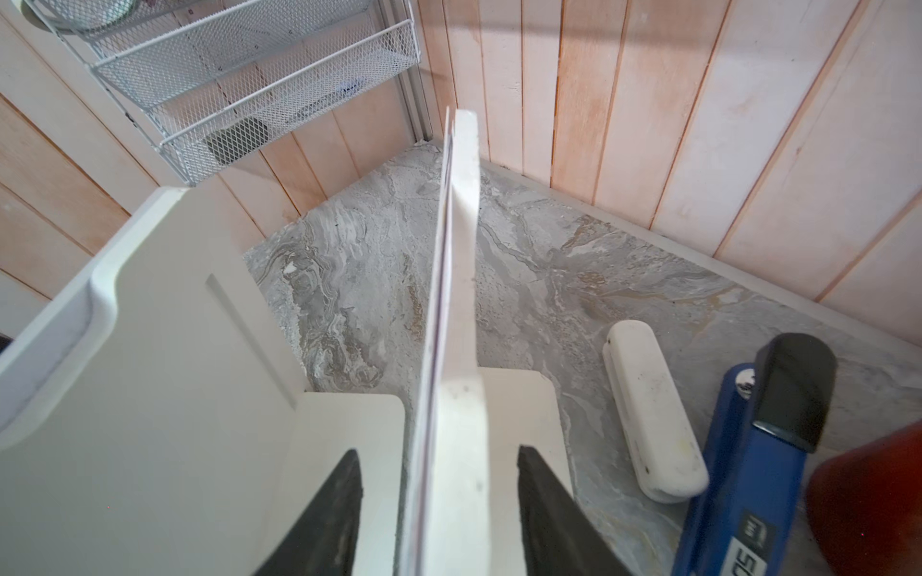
**how far is the blue stapler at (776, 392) away from the gripper tips
Round it.**
0.20m

